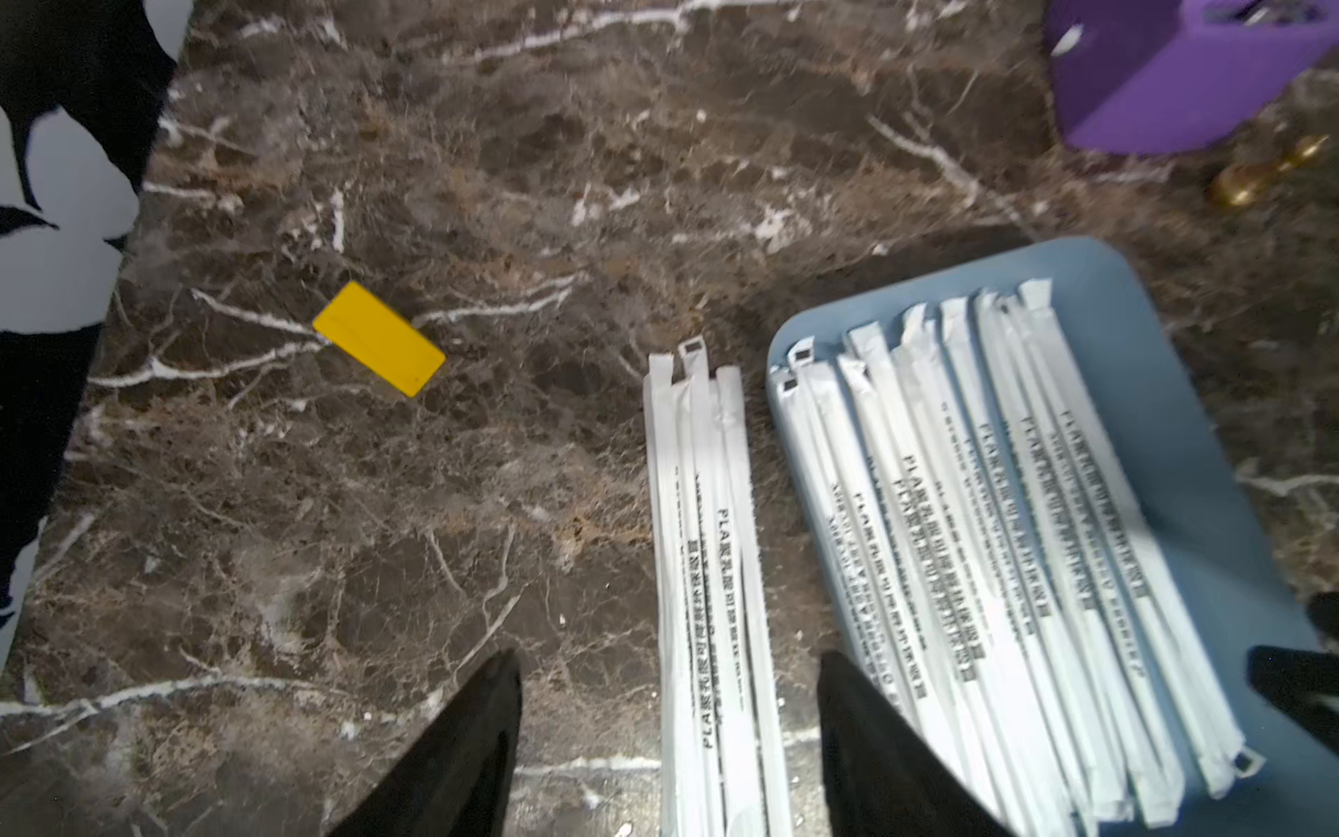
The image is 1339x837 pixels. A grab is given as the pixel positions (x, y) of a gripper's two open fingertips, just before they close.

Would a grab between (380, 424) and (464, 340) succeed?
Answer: No

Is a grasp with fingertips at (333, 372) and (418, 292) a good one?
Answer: Yes

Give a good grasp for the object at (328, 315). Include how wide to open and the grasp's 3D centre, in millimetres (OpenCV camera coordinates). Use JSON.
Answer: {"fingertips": [[356, 384], [426, 310]], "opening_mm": 52, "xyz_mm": [-146, -31, 259]}

